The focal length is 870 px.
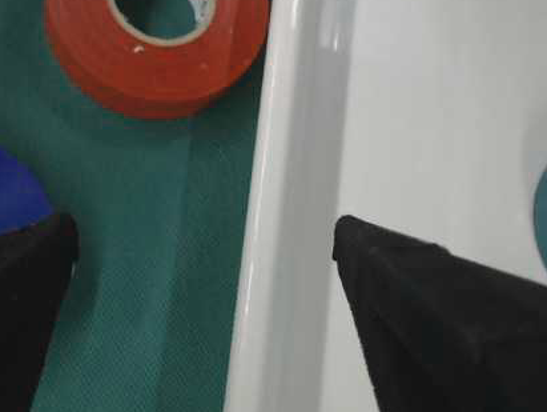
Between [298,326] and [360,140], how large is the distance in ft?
0.234

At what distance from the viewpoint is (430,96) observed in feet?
1.069

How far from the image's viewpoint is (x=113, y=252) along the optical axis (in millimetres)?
276

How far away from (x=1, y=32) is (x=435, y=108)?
0.158 metres

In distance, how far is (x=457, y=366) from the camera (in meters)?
0.099

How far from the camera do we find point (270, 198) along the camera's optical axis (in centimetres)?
25.0

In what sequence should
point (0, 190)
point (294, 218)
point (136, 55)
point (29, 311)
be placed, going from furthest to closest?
1. point (294, 218)
2. point (136, 55)
3. point (0, 190)
4. point (29, 311)

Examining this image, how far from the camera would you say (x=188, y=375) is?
0.273 metres

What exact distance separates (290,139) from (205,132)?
0.047 m

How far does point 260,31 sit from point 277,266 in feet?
0.287

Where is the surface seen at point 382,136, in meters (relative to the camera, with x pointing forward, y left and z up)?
(0.315, -0.039, 0.025)

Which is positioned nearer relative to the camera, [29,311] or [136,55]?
[29,311]

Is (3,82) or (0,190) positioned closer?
(0,190)

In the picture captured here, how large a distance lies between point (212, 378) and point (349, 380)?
4.6cm

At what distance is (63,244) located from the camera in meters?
0.142

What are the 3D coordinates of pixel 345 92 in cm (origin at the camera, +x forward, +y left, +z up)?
(31.5, -2.6, 4.1)

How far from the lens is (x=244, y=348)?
0.237 metres

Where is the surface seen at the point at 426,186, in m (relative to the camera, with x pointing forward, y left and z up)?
(0.316, -0.055, 0.007)

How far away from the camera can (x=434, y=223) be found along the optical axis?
313 mm

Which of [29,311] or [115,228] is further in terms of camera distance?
[115,228]

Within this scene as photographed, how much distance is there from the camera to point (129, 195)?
0.282 m

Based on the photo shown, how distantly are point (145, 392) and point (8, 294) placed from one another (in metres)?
0.160

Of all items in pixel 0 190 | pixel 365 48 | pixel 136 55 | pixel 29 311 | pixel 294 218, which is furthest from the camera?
pixel 365 48
